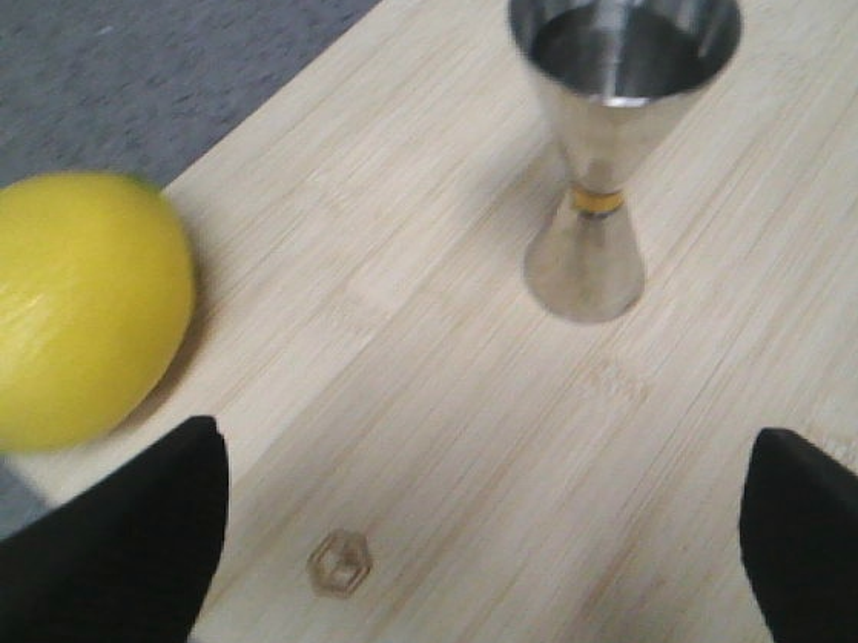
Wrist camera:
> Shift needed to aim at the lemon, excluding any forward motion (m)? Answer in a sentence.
Getting the TCP in line with the lemon takes 0.099 m to the left and 0.001 m up.
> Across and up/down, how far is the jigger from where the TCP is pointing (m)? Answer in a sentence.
In the wrist camera view, aligning the jaws with the jigger takes a move of 0.031 m to the right and 0.062 m up.
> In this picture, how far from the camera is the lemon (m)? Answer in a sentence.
The lemon is at a depth of 0.195 m.
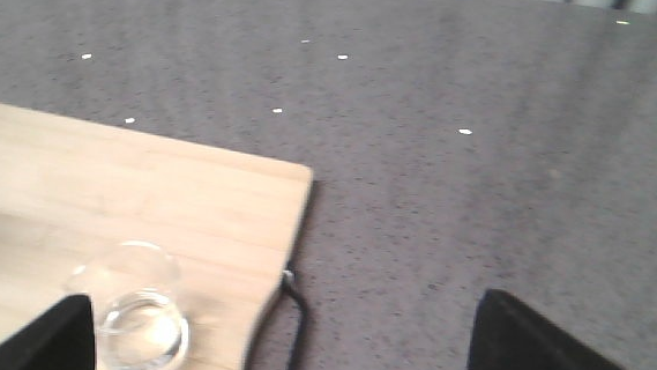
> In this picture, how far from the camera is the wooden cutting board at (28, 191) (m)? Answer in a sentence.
The wooden cutting board is at a depth of 0.374 m.
